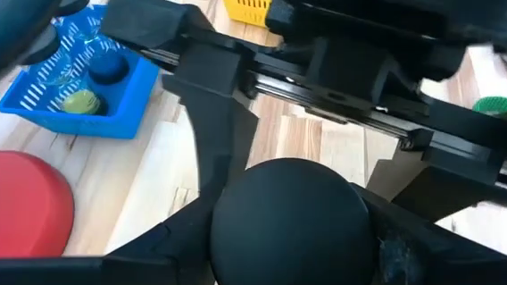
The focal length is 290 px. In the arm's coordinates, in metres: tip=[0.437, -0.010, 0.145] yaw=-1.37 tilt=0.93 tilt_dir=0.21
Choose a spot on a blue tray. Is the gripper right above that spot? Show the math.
Blue tray: at (30, 101)
Spot straight below the gripper: (286, 196)
Offset right in the image ≈ -0.230 m
Offset up in the image ≈ 0.143 m
Image right, in the arm's axes = (cos(yaw), sin(yaw)) = (cos(-1.37), sin(-1.37)) = (0.199, -0.980)
Image up, in the arm's axes = (-sin(yaw), cos(yaw)) = (0.980, 0.199)
Move = offset right × image right + offset up × image up = -0.230 × (0.199, -0.980) + 0.143 × (0.980, 0.199) = (0.094, 0.254) m
Goal = tip + move = (0.437, -0.010) + (0.094, 0.254) = (0.531, 0.244) m
Distance to move = √(0.094² + 0.254²) = 0.271 m
Lined up (within 0.02 m)? 0.271 ≥ 0.02, so no
